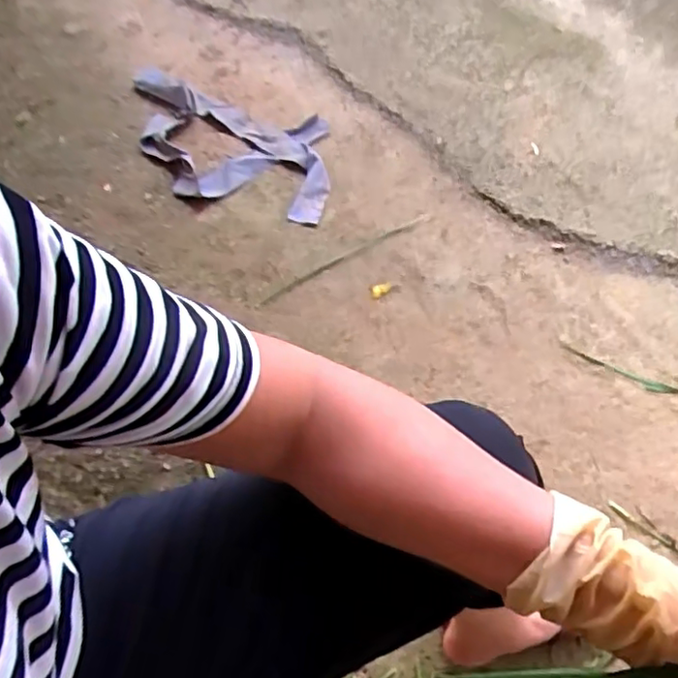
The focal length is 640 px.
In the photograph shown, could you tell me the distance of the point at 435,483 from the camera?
34.5 centimetres

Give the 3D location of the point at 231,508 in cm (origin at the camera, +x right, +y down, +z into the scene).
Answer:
(-7.6, 12.1, 45.7)

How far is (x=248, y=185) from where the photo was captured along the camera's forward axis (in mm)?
1036

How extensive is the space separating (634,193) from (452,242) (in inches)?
13.12

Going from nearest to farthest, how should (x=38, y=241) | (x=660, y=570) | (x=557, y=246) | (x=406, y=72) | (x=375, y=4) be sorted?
(x=38, y=241)
(x=660, y=570)
(x=557, y=246)
(x=406, y=72)
(x=375, y=4)

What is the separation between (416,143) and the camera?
3.615ft

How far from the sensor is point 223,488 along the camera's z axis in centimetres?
46.5

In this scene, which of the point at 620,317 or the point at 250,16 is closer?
the point at 620,317

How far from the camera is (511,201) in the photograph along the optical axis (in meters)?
1.049

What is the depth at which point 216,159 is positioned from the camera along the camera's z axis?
1064 mm

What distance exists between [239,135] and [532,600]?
0.938 metres

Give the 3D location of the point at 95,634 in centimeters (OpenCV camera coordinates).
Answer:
(-16.6, 20.2, 43.7)

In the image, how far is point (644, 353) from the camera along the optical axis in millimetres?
929

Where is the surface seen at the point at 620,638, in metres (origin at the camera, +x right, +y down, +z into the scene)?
(0.140, 0.150, 0.320)

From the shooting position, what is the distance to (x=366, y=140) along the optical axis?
109.9 cm

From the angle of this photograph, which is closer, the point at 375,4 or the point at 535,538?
the point at 535,538

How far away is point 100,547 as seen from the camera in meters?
0.460

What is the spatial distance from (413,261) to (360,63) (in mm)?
434

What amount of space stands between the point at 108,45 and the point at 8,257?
1138mm

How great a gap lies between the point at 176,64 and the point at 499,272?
2.332ft

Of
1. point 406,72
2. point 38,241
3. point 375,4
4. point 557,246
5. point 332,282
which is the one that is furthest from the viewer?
point 375,4

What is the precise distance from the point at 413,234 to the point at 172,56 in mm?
581
